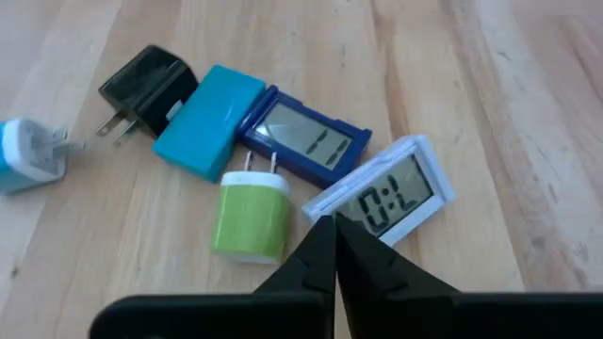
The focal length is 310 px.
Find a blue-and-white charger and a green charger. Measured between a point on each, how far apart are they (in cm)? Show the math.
Blue-and-white charger: at (23, 154), depth ≈ 14.9 cm
Green charger: at (251, 217), depth ≈ 12.6 cm
Gap in the image plane ≈ 12.0 cm
Depth gap = 14.9 - 12.6 = 2.3 cm
Distance = sqrt(gap in the image plane^2 + depth gap^2) = sqrt(12.0^2 + 2.3^2) = 12.2 cm
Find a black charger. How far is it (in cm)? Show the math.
Location: (146, 85)
Edge pixels: (113, 75), (166, 116)
Span in the image = sqrt((166 - 113)^2 + (116 - 75)^2) = 67 px
Real span ≈ 3.5 cm
Distance from the camera = focal length * real span / span in the image = 310 * 3.5 / 67 = 16.2 cm
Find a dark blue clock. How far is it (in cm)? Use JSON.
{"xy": [301, 141], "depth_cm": 15.8}
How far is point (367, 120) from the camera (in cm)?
17.9
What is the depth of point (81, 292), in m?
0.14
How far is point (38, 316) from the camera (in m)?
0.14
